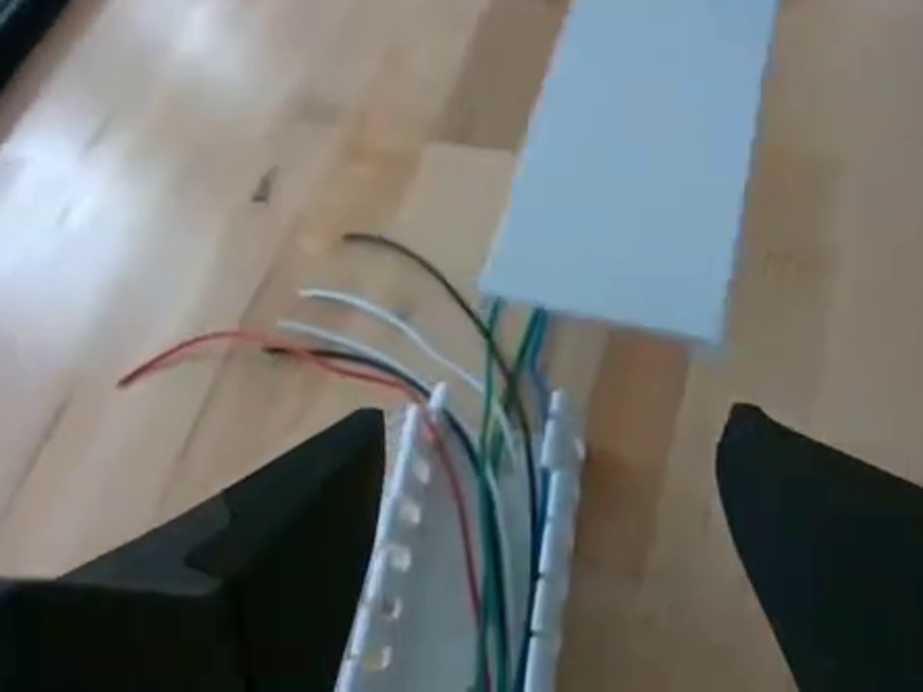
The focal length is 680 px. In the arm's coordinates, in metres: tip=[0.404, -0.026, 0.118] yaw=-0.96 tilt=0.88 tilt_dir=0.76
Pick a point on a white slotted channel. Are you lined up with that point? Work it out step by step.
White slotted channel: pixel (406, 568)
Where the gripper would land if lowered straight down: (585, 568)
Offset right in the picture ≈ -0.059 m
Offset up in the picture ≈ 0.002 m
Picture right, in the arm's axes = (cos(yaw), sin(yaw)) = (cos(-0.96), sin(-0.96)) = (0.574, -0.819)
Picture up, in the arm's axes = (-sin(yaw), cos(yaw)) = (0.819, 0.574)
Move = offset right × picture right + offset up × picture up = -0.059 × (0.574, -0.819) + 0.002 × (0.819, 0.574) = (-0.032, 0.049) m
Goal = tip + move = (0.404, -0.026) + (-0.032, 0.049) = (0.372, 0.023) m
Length of the move = √((-0.032)² + 0.049²) = 0.059 m
Lined up (within 0.02 m)? 0.059 ≥ 0.02, so no
